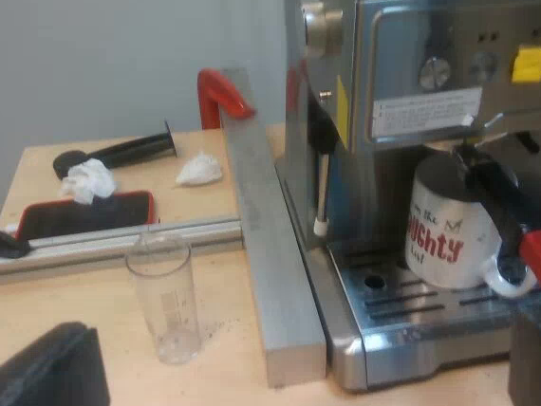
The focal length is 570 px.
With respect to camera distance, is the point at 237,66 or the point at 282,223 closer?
the point at 282,223

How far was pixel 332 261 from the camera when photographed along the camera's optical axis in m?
0.528

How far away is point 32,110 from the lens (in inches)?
39.70

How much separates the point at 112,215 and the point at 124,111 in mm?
407

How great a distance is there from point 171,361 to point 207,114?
1.528 feet

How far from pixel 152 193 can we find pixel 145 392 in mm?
294

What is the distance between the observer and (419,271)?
500mm

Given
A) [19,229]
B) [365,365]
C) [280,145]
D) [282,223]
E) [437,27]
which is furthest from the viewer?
[280,145]

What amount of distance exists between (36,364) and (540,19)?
330mm

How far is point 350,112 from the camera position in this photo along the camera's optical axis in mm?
351

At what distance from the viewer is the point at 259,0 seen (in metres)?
0.960

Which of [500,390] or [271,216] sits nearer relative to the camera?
[500,390]

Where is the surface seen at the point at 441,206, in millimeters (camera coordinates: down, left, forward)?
(3, -135, 450)

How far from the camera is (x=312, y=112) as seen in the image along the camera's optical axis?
1.547 feet

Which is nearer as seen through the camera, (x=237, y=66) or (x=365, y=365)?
(x=365, y=365)

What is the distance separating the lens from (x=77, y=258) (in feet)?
1.985

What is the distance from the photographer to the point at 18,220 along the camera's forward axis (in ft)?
2.268

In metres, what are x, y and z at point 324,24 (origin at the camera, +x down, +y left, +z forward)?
(-0.116, -0.035, 0.379)

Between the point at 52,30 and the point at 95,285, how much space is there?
1.725 ft

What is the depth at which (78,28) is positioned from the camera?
94.4 cm

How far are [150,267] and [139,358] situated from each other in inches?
3.68

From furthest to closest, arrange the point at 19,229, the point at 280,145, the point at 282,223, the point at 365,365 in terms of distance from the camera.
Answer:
the point at 280,145
the point at 19,229
the point at 282,223
the point at 365,365

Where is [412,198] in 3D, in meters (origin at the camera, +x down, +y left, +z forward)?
(-0.004, -0.120, 0.484)
